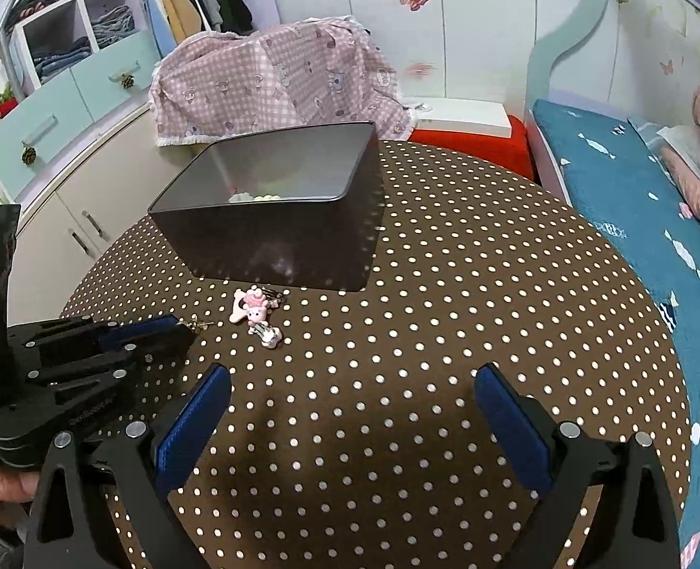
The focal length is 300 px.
Distance of the keychain at pixel [257, 313] from the lens?
A) 3.3 inches B) 4.7 inches C) 6.9 inches D) 2.3 inches
Answer: C
Tell which is farther away: the surface at [320, 188] or the surface at [405, 469].
A) the surface at [320, 188] B) the surface at [405, 469]
Answer: A
Estimate how far the keychain at pixel [257, 313] lies from the box at pixel [279, 231] in the physical scene.
A) 0.8 inches B) 3.3 inches C) 2.0 inches D) 1.3 inches
Answer: C
How big is the depth gap between the surface at [105, 173] and the surface at [330, 376]?
A) 19.4 inches B) 33.4 inches
Answer: A
